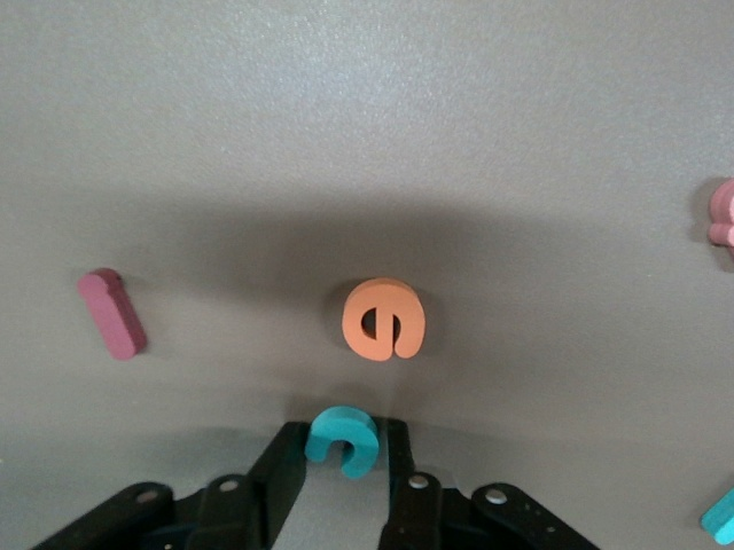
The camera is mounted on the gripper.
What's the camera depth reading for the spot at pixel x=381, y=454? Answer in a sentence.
The spot at pixel x=381, y=454 appears at a camera distance of 159 mm.
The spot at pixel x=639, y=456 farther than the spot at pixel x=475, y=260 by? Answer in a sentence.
How much farther the spot at pixel x=639, y=456 is than the spot at pixel x=475, y=260 from the camera: 23 mm.
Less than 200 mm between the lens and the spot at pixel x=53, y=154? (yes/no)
yes
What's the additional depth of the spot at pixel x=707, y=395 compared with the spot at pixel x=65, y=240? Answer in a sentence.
The depth offset of the spot at pixel x=707, y=395 relative to the spot at pixel x=65, y=240 is 25 mm.
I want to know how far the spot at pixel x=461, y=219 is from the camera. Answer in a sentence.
The camera's distance to the spot at pixel x=461, y=219 comes out to 137 mm.
